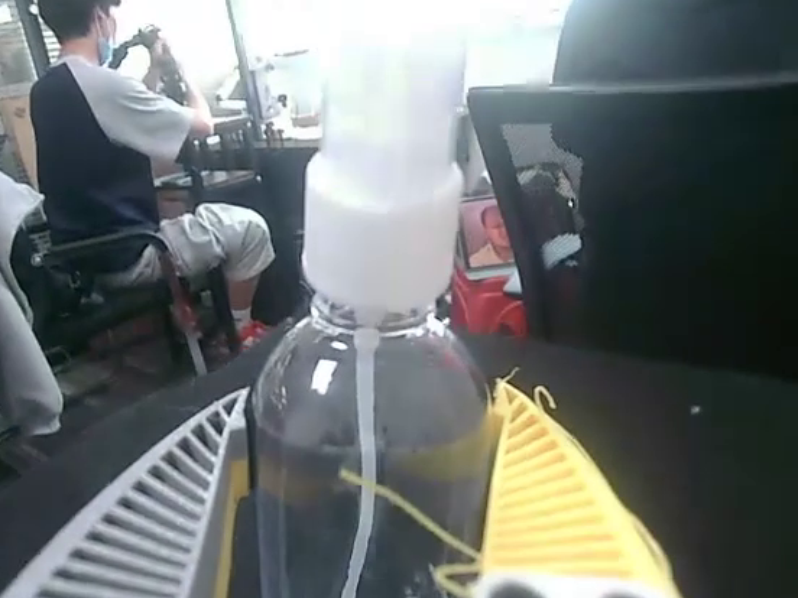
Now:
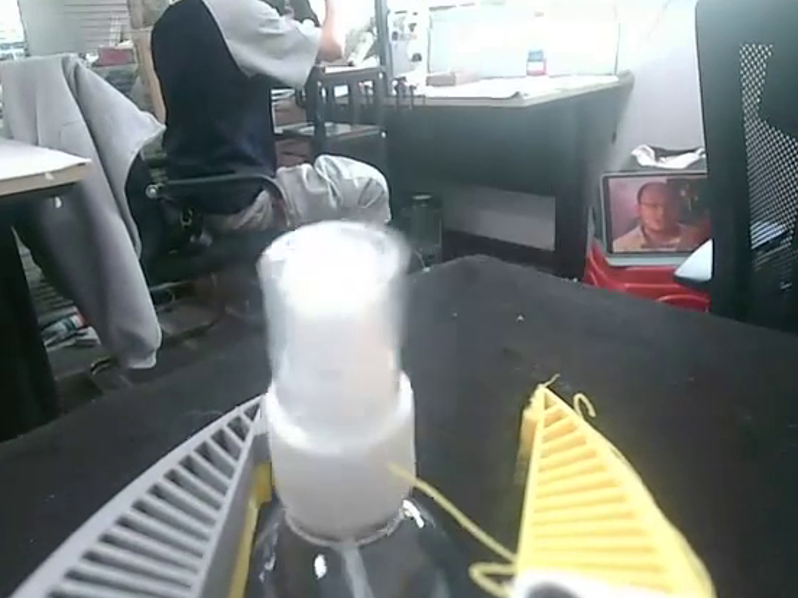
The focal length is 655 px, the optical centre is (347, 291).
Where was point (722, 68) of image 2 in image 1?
[493, 143]
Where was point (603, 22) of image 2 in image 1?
hidden
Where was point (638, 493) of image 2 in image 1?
on the gripper
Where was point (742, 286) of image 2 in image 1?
[542, 298]
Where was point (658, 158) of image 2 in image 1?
hidden
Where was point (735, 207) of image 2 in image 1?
[526, 239]
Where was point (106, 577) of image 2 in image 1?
on the gripper
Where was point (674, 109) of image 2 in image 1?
hidden
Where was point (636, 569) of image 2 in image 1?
on the gripper
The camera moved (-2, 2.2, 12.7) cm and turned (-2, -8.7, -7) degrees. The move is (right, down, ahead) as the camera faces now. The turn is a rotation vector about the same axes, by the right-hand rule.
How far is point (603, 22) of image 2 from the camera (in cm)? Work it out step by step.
In image 1: hidden, so can't triangulate
Depth by eye: about 174.0 cm
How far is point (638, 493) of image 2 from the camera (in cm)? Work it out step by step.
In image 1: it moves with the camera, so can't triangulate
Depth by eye: about 9.3 cm
